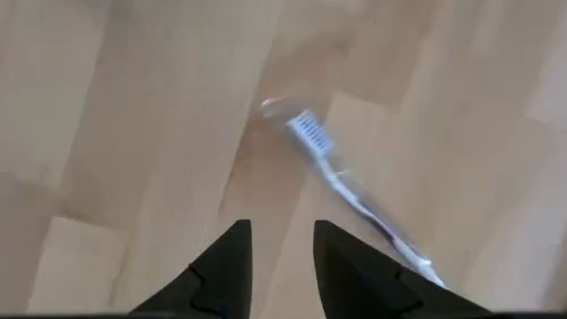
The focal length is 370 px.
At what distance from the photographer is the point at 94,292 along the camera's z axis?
0.208 meters

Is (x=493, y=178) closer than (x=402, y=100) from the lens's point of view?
No

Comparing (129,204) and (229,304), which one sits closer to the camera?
(229,304)

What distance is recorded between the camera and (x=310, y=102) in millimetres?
230

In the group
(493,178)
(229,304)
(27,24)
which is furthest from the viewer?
(493,178)

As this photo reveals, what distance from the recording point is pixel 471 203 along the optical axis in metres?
0.265

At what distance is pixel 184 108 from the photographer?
8.32 inches

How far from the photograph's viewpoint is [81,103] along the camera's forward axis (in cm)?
19.7

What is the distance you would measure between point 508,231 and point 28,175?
0.318m

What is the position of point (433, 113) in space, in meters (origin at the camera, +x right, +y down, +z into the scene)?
(0.098, -0.030, 0.251)

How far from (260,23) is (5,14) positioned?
0.138 metres

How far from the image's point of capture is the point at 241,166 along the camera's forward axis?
22.3cm

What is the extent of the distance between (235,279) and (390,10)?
0.217m

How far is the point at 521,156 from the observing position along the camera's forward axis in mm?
271

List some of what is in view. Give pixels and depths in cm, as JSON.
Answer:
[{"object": "wrapped toothbrush", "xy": [350, 194], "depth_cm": 24.2}]

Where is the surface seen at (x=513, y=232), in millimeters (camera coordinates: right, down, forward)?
(165, 53, 276)

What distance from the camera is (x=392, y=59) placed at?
0.788 ft

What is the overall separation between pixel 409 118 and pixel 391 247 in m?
0.087
